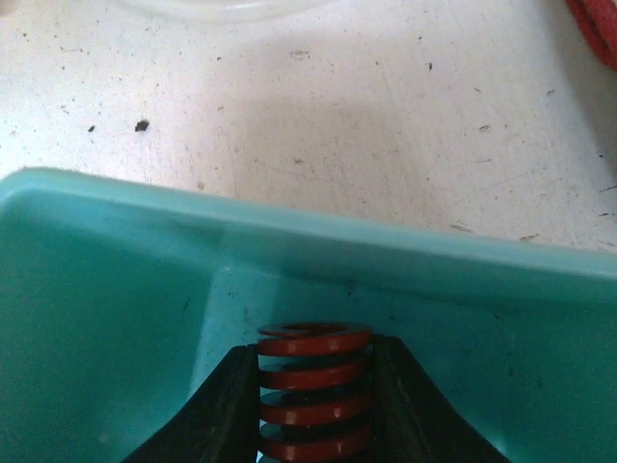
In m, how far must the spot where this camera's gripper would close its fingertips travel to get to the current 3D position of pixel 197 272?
0.039

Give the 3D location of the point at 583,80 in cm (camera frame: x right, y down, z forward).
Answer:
(8.5, -4.6, 11.3)

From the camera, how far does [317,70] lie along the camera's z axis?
0.125 meters

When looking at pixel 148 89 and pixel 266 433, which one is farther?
pixel 148 89

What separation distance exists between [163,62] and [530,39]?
0.123m

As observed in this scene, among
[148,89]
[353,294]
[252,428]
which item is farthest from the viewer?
[148,89]

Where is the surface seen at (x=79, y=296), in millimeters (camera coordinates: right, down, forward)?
(-41, 12, 67)

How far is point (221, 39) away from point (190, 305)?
0.302 ft

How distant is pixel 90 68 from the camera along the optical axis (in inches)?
5.33

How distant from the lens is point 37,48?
0.139 meters

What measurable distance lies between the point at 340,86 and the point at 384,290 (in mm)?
67

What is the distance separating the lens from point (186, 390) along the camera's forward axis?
4.26 inches

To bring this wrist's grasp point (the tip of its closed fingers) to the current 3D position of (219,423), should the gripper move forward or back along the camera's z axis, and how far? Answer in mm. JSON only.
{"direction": "back", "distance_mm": 36}

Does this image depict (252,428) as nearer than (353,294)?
Yes

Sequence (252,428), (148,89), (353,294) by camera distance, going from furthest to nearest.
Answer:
(148,89) → (353,294) → (252,428)

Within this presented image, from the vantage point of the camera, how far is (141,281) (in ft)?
0.271

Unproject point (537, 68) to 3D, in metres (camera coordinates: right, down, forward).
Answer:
(0.073, -0.051, 0.116)

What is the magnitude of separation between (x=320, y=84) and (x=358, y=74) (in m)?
0.013

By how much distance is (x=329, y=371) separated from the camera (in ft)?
0.276

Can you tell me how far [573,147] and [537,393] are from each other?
7.2 centimetres

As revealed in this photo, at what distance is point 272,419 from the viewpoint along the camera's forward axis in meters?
0.081

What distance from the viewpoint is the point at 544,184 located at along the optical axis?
110 millimetres

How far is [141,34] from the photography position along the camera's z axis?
135mm

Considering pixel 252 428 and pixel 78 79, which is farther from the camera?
pixel 78 79

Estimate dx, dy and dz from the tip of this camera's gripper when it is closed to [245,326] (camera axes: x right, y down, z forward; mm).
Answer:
(-19, -4, 17)

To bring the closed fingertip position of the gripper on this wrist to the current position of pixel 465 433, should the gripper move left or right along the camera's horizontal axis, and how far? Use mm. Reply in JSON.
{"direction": "right", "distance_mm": 21}
